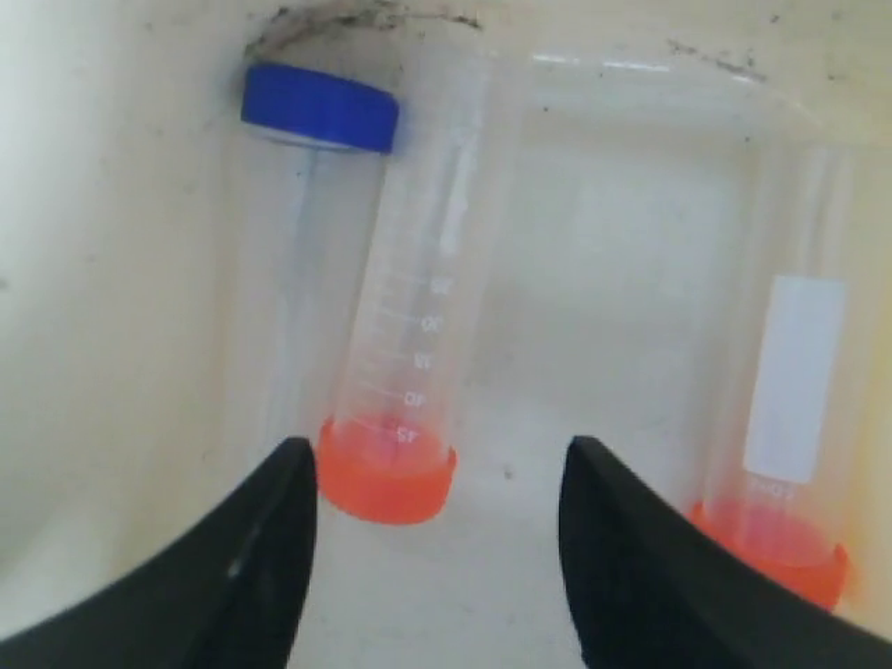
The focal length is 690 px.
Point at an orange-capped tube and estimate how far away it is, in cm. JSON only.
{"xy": [388, 481], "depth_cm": 15.8}
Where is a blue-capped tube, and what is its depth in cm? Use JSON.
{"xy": [321, 109], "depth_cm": 14.0}
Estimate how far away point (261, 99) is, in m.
0.142
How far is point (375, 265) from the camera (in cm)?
17.1
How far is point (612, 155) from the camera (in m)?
0.161
